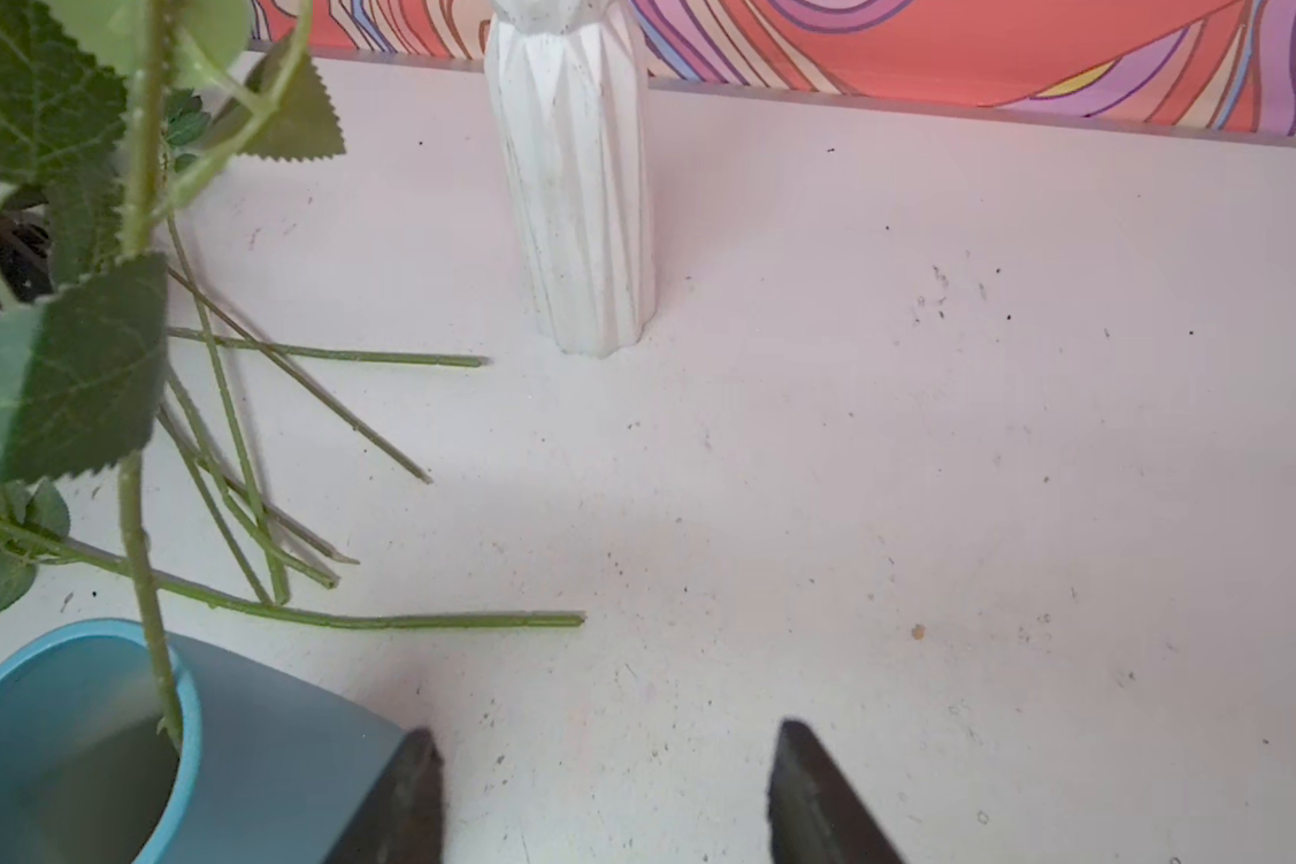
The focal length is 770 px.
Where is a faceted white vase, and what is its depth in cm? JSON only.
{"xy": [564, 52], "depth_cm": 35.2}
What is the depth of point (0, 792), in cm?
21.2
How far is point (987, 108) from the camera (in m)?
0.625
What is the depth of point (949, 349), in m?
0.490
